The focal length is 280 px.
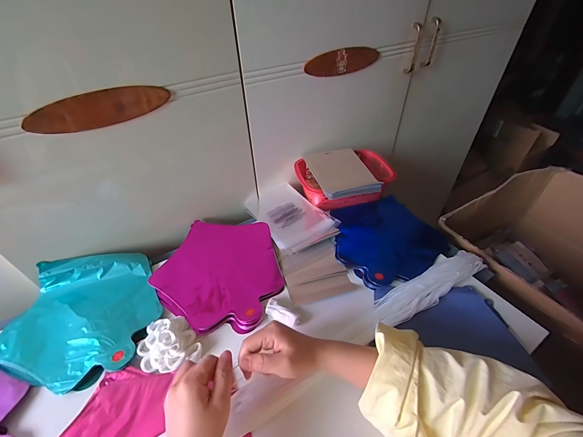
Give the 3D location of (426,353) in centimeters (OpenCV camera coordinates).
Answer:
(16.0, 16.0, 32.6)

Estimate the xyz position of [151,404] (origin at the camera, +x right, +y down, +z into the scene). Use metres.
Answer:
(-0.186, 0.246, 0.364)

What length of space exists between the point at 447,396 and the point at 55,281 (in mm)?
638

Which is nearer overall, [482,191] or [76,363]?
[76,363]

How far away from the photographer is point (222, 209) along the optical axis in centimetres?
70.2

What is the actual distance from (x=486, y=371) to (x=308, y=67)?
568 mm

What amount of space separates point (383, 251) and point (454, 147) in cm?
76.6

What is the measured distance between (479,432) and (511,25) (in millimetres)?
1235

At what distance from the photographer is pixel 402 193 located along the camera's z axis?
1.266 metres

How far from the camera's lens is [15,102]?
829 mm

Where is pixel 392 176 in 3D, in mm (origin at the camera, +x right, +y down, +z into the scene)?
(231, -96, 629)

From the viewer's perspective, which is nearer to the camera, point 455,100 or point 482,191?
point 455,100

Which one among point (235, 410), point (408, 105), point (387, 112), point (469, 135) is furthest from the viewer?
point (469, 135)

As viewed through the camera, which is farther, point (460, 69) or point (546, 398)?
point (460, 69)

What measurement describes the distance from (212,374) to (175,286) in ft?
0.776

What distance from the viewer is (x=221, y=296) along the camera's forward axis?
46.9cm

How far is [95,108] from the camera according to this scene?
40.8 centimetres

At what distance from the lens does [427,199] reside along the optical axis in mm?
1220

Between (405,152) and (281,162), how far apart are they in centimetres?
61.6

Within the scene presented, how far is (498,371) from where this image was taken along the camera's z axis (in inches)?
12.31

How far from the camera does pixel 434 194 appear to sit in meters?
1.189

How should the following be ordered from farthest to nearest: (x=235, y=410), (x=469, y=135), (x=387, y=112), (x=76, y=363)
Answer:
(x=469, y=135) > (x=387, y=112) > (x=76, y=363) > (x=235, y=410)

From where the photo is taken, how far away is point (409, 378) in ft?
0.990
